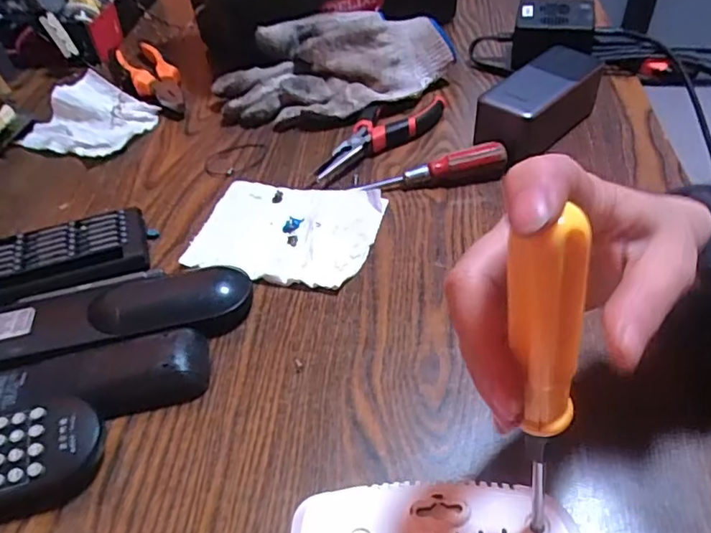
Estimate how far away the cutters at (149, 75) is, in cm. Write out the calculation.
Edge pixels: (139, 43), (182, 116)
Actual size parallel to the image plane ≈ 8.4 cm
Size in pixels = sqrt((182 - 139)^2 + (116 - 43)^2) = 85 px
Focal length ≈ 570 px
Depth = focal length * actual size / size in pixels = 570 * 8.4 / 85 = 56.3 cm
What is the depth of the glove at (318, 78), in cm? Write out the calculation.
Edge pixels: (213, 95), (452, 44)
Actual size parallel to the image plane ≈ 23.1 cm
Size in pixels = sqrt((452 - 213)^2 + (95 - 44)^2) = 244 px
Depth = focal length * actual size / size in pixels = 570 * 23.1 / 244 = 54.0 cm
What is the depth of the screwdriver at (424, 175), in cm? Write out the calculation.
Edge pixels: (354, 189), (506, 151)
Actual size parallel to the image plane ≈ 12.5 cm
Size in pixels = sqrt((506 - 354)^2 + (189 - 151)^2) = 157 px
Depth = focal length * actual size / size in pixels = 570 * 12.5 / 157 = 45.4 cm
